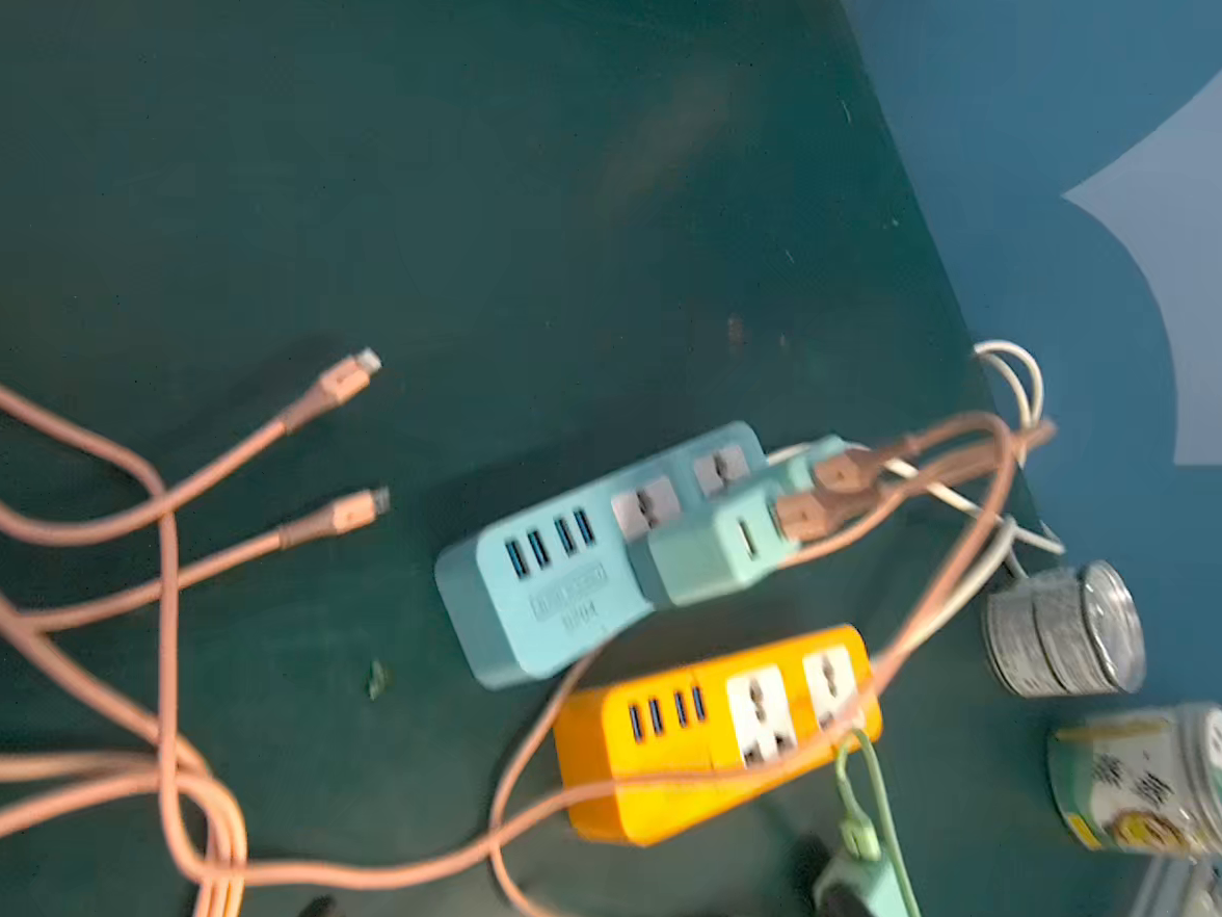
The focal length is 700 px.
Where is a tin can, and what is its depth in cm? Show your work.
Pixel: (1062, 624)
Edges: (988, 647), (1139, 622)
Apparent size = sqrt((1139 - 988)^2 + (647 - 622)^2) = 153 px
Physical size ≈ 9.3 cm
Distance from the camera = focal length * physical size / apparent size = 700 * 9.3 / 153 = 42.5 cm
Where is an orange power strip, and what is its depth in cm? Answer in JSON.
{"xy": [715, 715], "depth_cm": 26.1}
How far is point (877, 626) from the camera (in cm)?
37.8
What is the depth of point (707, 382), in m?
0.343
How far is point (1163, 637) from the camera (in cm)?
53.9
